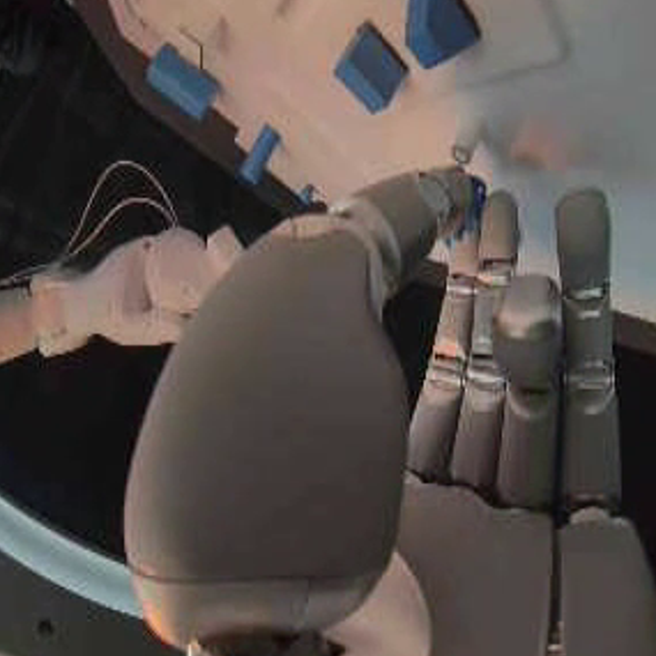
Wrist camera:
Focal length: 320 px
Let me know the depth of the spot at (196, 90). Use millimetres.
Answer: 220
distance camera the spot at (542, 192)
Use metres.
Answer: 0.112
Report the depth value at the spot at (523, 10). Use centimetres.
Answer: 5.2
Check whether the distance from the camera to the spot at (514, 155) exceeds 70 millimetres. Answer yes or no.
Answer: Yes.
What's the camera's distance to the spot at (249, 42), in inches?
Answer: 5.9
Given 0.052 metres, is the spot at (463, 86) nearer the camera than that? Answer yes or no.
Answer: No.
